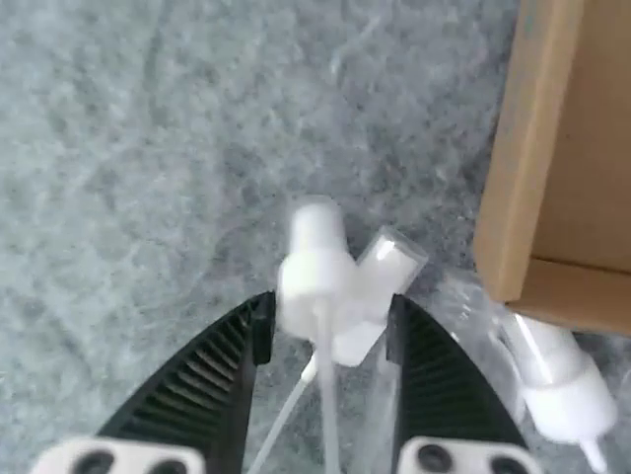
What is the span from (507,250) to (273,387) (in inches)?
4.31

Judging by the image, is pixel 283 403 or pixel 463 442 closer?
pixel 463 442

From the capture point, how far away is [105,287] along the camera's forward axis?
18.0 cm

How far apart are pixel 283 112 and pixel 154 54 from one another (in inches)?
2.17

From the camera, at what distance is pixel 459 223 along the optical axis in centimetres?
14.4

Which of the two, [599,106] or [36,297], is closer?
[599,106]

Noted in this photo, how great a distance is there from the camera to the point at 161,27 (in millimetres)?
163

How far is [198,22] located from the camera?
16.0 centimetres

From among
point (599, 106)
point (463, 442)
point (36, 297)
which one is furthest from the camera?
point (36, 297)

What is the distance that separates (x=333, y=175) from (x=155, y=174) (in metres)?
0.069

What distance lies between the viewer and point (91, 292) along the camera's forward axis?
18.2 cm

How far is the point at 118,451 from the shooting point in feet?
0.239

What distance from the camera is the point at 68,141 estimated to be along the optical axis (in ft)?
0.579

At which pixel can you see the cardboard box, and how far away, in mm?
(568, 148), 138 mm

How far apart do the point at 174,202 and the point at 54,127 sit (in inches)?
2.36

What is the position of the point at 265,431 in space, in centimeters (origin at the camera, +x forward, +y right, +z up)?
(17.3, -2.3, -7.5)

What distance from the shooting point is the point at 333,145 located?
151 mm

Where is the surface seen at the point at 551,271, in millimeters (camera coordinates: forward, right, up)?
(132, 67, -10)
